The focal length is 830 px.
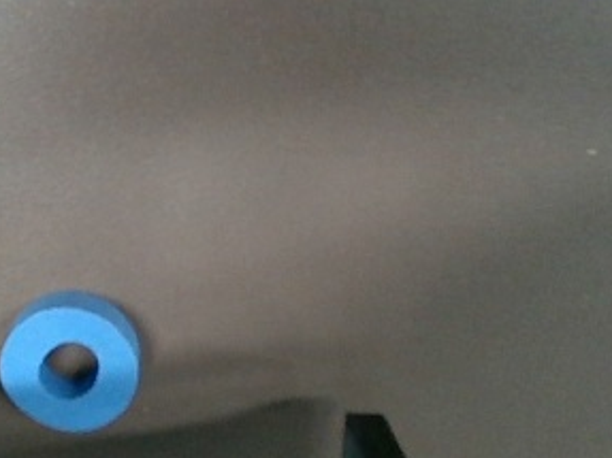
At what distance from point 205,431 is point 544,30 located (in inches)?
3.79

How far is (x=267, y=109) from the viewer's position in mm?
144

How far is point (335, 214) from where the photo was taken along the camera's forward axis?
15.2cm

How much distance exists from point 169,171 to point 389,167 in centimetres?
3.9

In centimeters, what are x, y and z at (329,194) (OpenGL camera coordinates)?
(0.4, 0.6, -15.0)

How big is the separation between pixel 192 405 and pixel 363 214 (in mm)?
49

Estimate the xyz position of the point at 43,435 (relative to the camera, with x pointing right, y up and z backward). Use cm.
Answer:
(-5.1, -4.0, -15.9)

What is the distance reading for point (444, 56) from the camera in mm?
145

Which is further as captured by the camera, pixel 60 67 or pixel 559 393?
pixel 559 393

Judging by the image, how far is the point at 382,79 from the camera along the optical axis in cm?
14.5

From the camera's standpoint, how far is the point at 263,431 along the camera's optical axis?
0.16 meters

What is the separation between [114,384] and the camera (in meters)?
0.15

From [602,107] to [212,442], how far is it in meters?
0.10

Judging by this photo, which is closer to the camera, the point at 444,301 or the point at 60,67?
the point at 60,67

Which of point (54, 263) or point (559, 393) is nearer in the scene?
point (54, 263)

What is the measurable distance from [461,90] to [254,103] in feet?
0.12

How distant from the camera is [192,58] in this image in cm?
14.0

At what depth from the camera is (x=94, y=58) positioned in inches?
5.41

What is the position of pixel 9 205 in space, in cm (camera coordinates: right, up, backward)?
(-5.3, 0.4, -14.4)

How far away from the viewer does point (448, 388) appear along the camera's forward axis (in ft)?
0.54
